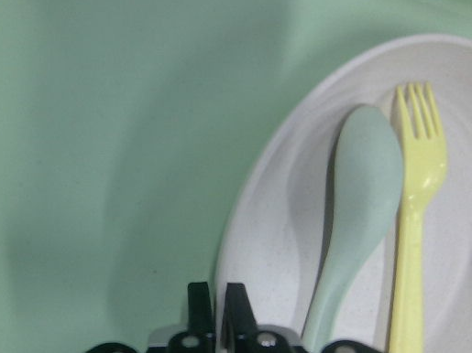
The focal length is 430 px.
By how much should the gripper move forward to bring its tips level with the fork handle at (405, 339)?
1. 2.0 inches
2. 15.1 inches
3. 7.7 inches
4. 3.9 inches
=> 1
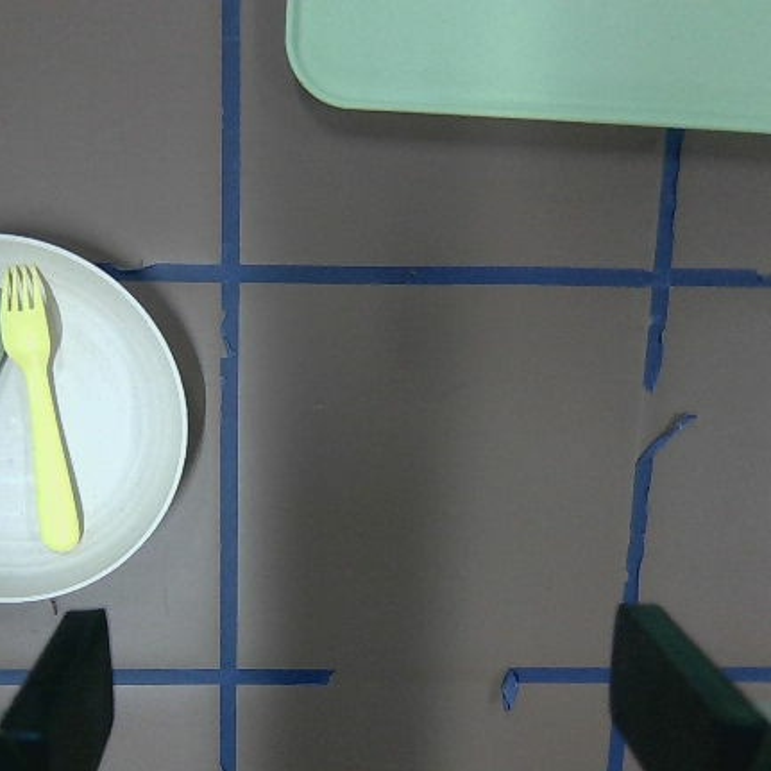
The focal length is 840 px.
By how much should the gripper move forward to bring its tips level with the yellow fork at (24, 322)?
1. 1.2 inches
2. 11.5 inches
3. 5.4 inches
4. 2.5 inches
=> 2
